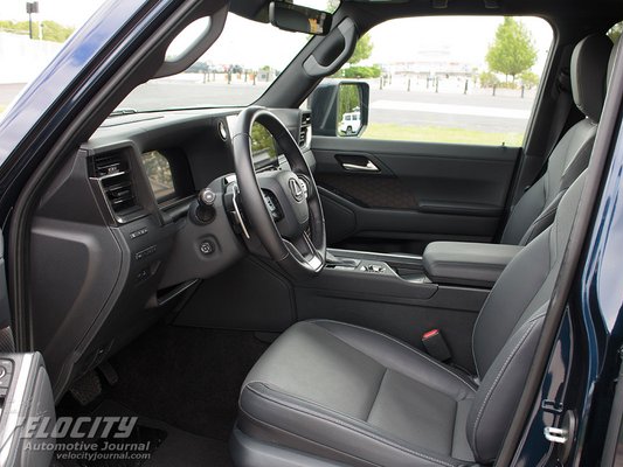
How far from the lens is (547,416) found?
1.08 m

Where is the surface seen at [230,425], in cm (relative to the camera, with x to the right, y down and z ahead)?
(-29, 69, 235)

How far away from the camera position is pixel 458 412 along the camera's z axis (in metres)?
1.77

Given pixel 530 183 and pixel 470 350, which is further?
pixel 530 183

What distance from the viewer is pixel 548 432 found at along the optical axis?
107 centimetres

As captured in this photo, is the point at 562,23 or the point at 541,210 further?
the point at 562,23

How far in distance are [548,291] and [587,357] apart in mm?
386

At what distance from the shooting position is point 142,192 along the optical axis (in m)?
1.77

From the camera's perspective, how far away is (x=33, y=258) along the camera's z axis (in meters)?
1.55

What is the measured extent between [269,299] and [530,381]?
1.35m

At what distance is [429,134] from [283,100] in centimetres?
85

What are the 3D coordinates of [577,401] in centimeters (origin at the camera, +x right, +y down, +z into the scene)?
(42, 26, 102)

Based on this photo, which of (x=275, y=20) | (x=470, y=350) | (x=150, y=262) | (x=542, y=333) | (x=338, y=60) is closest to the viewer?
(x=542, y=333)

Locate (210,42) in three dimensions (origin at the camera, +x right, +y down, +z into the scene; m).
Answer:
(-0.24, -0.46, 1.56)

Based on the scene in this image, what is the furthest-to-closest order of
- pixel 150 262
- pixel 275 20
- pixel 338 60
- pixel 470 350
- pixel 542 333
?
pixel 338 60 > pixel 275 20 > pixel 470 350 > pixel 150 262 > pixel 542 333

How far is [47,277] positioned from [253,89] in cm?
195

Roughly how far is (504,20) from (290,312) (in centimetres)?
181

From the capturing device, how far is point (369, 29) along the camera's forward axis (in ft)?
10.6

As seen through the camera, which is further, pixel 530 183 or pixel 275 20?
pixel 530 183

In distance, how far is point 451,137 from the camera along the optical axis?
11.5 feet

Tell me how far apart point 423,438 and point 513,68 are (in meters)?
2.29

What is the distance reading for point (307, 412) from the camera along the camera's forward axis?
5.01ft

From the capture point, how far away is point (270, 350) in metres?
1.85
